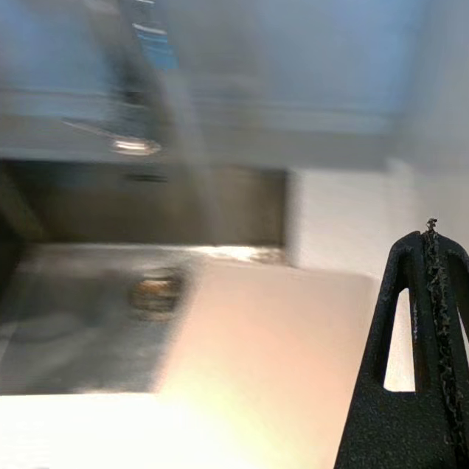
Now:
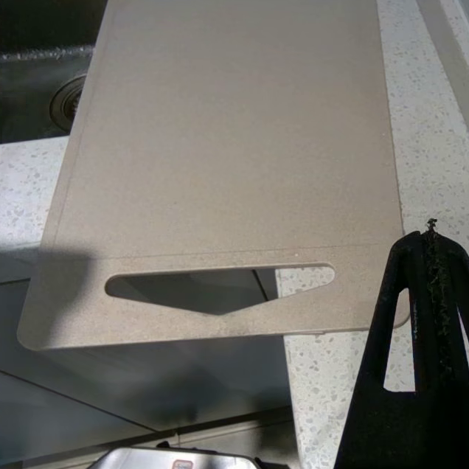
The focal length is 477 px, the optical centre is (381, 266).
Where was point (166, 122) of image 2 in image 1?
[221, 389]
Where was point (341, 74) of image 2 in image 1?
[344, 364]
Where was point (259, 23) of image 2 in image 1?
[295, 312]
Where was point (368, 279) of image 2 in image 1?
out of view
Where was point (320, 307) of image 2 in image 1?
out of view
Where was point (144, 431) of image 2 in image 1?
out of view
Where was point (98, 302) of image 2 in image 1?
out of view
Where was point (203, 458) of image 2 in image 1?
out of view
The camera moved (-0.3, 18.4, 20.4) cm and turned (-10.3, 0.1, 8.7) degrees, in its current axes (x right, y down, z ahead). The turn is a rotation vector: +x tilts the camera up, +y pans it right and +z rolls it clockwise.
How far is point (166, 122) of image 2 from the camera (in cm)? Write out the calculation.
Same point in image 1: (221, 389)
Lens distortion: small
Without the rotation = (221, 389) rotated by (10.3, -0.1, -8.7) degrees = (239, 323)
Parallax in y = 323 − 122 = 201 px
Pixels from centre = 323 − 266 = 57 px
Depth = (focal length × move down − pixels from centre × move ahead) ÷ parallax = (477 × 18.4 − 57 × 20.4) ÷ 201 = (8776.8 − 1162.8) ÷ 201 = 7614 ÷ 201 = 37.9 cm
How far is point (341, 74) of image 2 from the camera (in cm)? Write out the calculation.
Same point in image 1: (344, 364)
Lens distortion: small
Without the rotation = (344, 364) rotated by (10.3, -0.1, -8.7) degrees = (352, 282)
Parallax in y = 282 − 74 = 208 px
Pixels from centre = 282 − 266 = 16 px
Depth = (focal length × move down − pixels from centre × move ahead) ÷ parallax = (477 × 18.4 − 16 × 20.4) ÷ 208 = (8776.8 − 326.4) ÷ 208 = 8450.4 ÷ 208 = 40.6 cm
